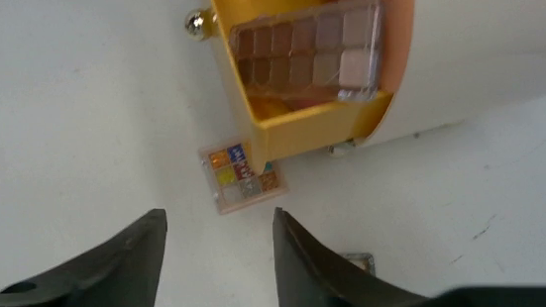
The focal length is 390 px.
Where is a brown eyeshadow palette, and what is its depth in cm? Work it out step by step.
Pixel: (306, 51)
Endpoints: (304, 10), (309, 98)
Span in pixels = √((309 − 304)² + (98 − 10)²) = 88 px
True span ≈ 5.2 cm
Depth = focal length × true span ÷ span in pixels = 390 × 5.2 ÷ 88 = 23.0 cm
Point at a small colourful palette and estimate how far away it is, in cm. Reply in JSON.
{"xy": [242, 177], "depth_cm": 38.5}
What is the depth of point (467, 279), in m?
0.35
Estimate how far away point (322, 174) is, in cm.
38.6
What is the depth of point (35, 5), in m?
0.47
